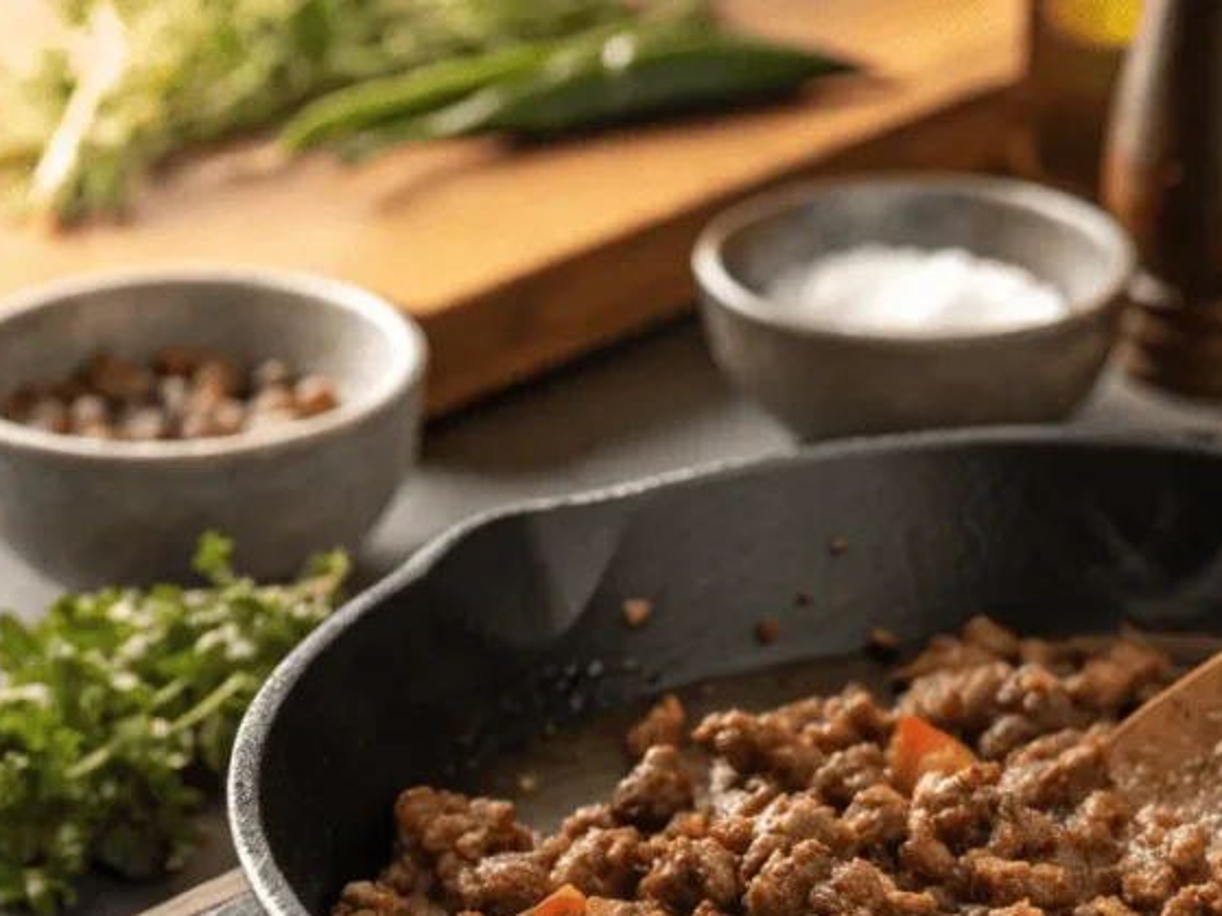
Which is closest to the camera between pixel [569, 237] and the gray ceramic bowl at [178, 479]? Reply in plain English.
Closer: the gray ceramic bowl at [178, 479]
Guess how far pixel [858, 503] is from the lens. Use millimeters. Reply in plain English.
Around 833 mm.
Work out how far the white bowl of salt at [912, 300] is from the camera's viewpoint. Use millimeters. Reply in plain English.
Roughly 975 mm from the viewpoint.
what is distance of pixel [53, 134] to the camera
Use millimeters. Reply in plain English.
I'd estimate 1048 mm.
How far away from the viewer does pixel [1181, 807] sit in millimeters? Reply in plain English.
Looks like 774 mm.
